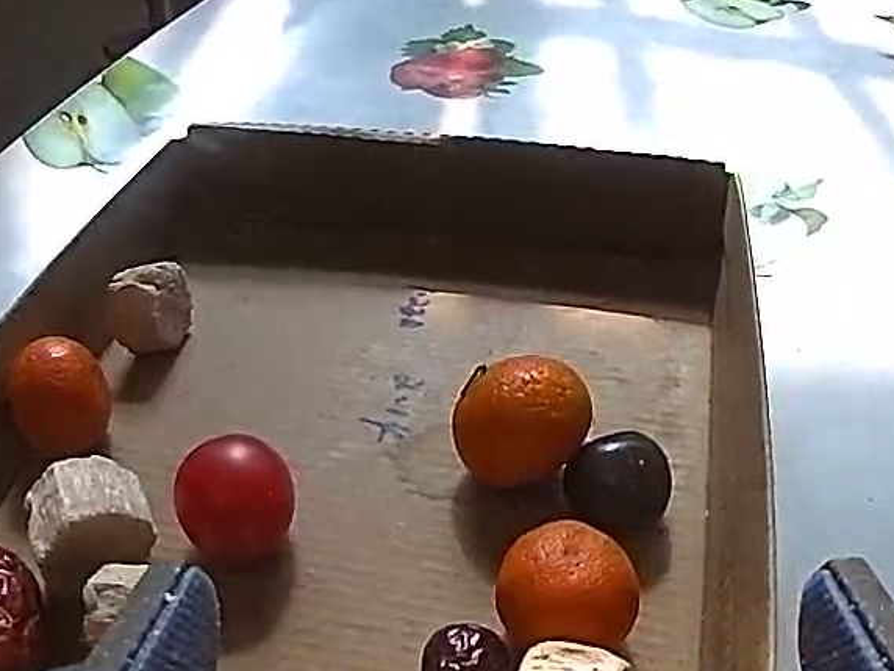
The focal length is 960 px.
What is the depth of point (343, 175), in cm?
33.4
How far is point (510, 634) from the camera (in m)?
0.211
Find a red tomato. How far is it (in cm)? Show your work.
Location: (232, 484)
Edges: (234, 434), (234, 563)
Apparent size = 563 − 434 = 129 px
Actual size ≈ 3.1 cm
Distance from the camera = focal length × actual size ÷ apparent size = 960 × 3.1 ÷ 129 = 23.1 cm
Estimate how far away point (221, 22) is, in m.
0.475
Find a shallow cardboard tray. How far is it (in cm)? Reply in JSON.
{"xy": [361, 271], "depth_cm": 32.3}
